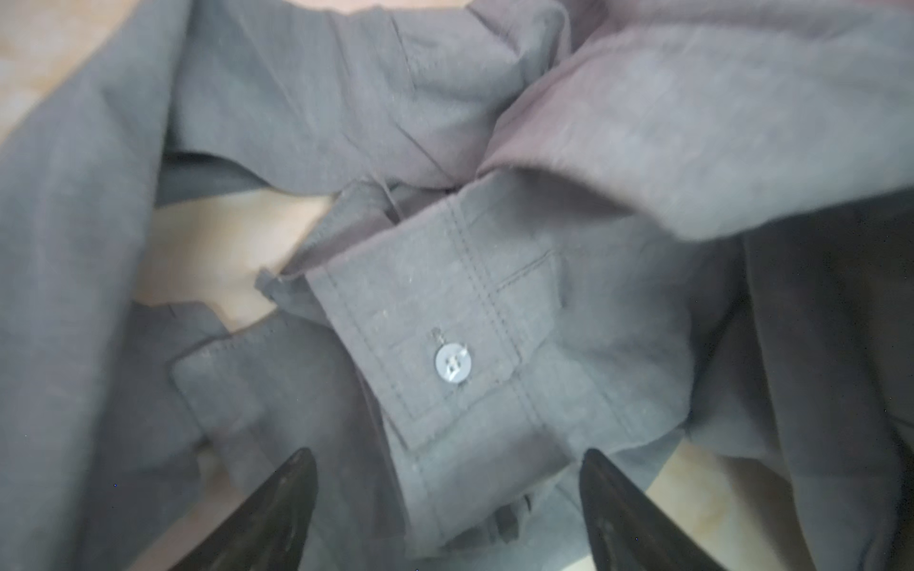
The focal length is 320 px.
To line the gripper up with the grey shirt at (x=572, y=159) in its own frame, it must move 0.079 meters up.
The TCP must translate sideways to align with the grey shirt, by 0.030 meters right.
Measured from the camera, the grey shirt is 0.073 meters away.
